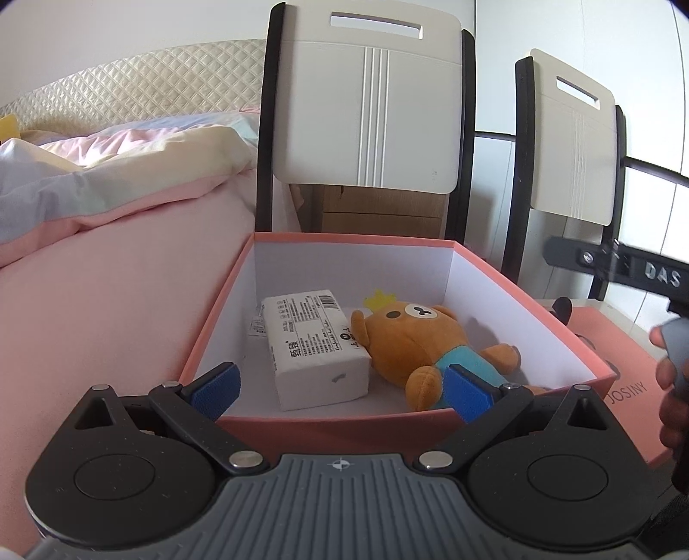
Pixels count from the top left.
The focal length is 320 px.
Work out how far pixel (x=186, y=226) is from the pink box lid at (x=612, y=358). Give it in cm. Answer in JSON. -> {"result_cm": 55.6}
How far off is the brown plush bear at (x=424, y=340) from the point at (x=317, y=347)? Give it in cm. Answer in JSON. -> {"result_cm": 9.5}
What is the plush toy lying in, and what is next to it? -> The plush toy is lying in an open pink-edged box, next to a small white box with printed text.
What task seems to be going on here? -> Moving items into or out of a box
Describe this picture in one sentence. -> A gripper with blue-tipped fingers faces an open box holding a bear plush and a white carton, with a pink bed on the left and folding chairs behind.
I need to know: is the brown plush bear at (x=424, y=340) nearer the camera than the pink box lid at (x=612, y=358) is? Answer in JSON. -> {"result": true}
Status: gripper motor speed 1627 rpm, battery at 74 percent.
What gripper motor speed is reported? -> 1627 rpm
